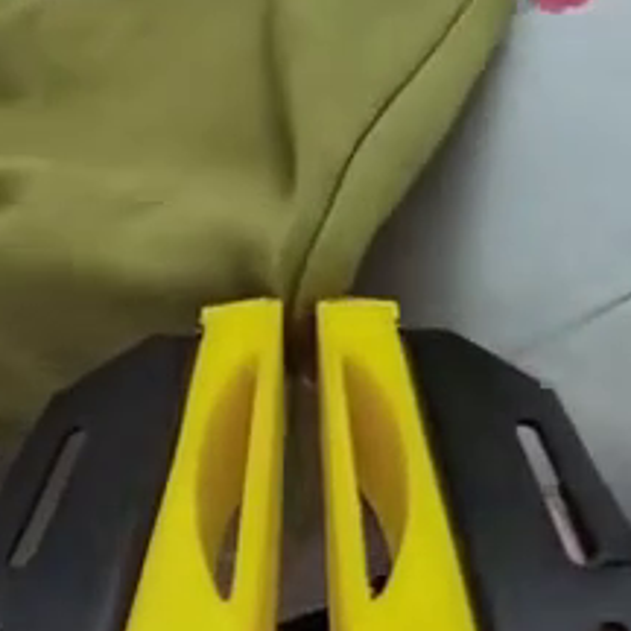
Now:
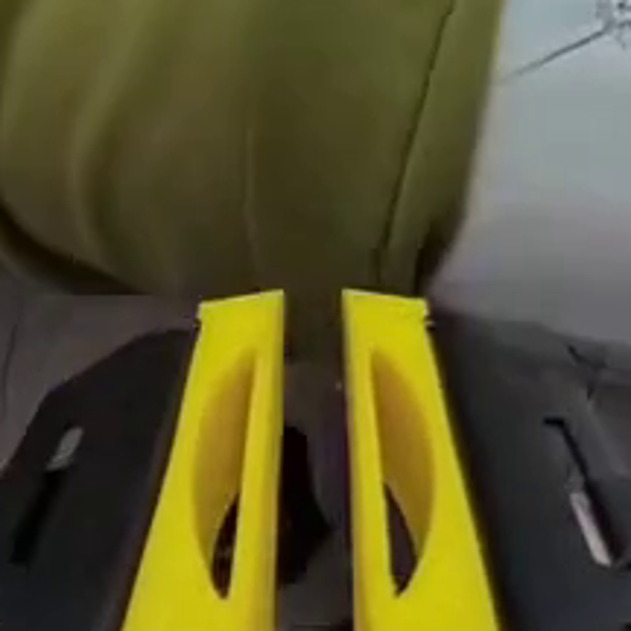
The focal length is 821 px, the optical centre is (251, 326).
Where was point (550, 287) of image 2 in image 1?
out of view
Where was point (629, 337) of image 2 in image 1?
out of view
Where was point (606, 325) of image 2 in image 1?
out of view
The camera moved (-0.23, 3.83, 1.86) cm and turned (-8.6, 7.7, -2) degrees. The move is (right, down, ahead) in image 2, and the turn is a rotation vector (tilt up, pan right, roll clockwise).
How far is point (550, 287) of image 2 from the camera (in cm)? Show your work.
Same point in image 1: out of view, so can't triangulate
Depth by eye ~ 26.3 cm
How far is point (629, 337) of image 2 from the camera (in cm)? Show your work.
Same point in image 1: out of view, so can't triangulate
Depth by eye ~ 26.4 cm
